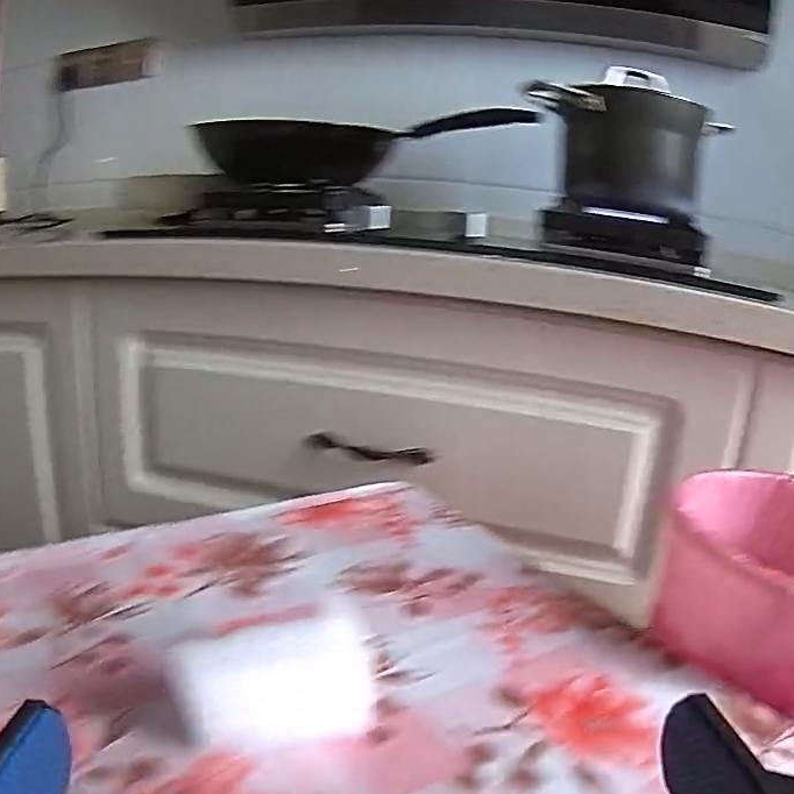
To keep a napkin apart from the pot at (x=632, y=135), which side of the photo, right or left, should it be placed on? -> left
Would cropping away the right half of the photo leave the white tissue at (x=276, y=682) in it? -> yes
